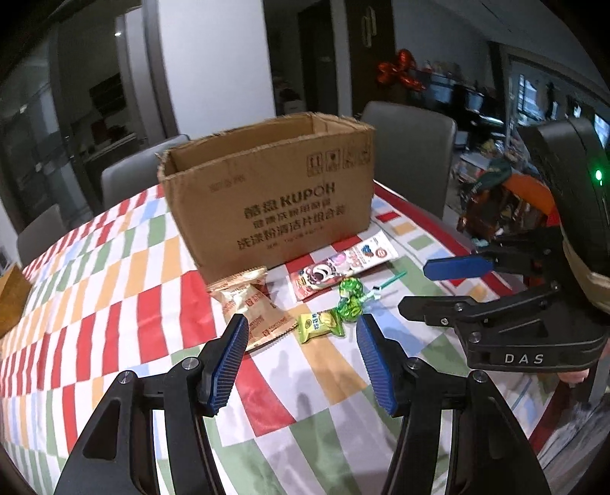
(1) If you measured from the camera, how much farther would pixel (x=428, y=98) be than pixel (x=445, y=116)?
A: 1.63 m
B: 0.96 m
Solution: A: 1.63 m
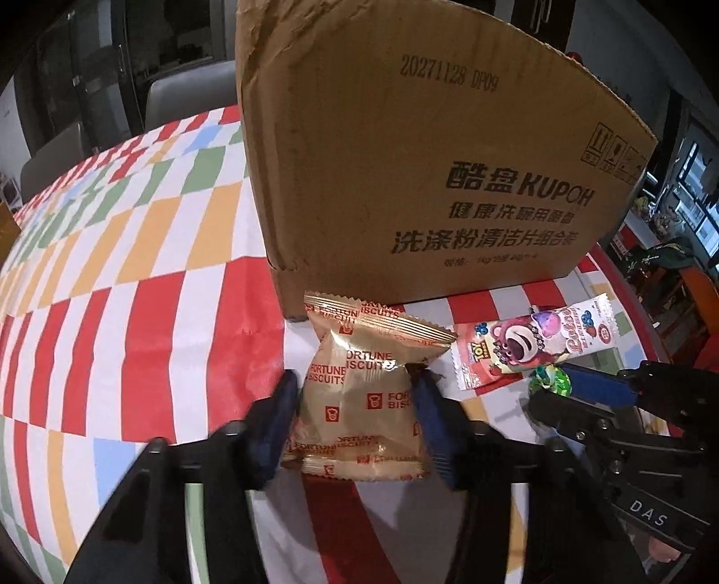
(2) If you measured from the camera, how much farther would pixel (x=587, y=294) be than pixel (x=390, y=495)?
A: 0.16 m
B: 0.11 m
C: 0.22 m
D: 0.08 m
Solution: D: 0.08 m
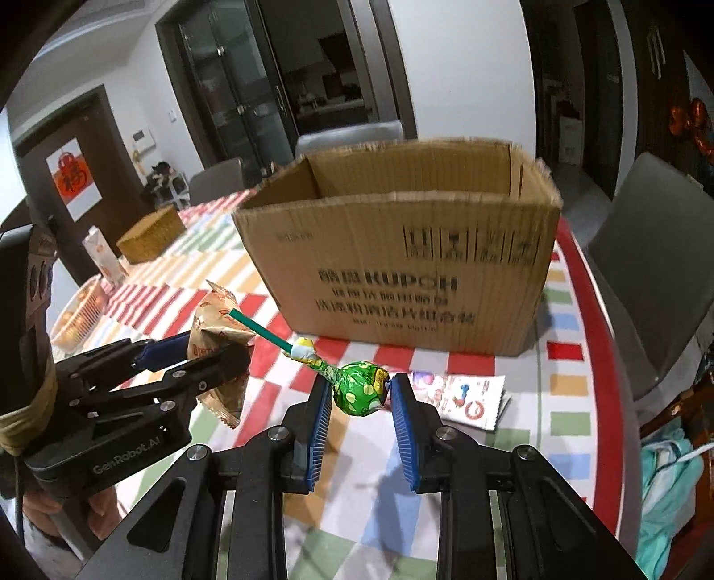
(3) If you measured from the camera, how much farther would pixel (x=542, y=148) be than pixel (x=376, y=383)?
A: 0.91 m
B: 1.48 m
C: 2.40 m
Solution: C: 2.40 m
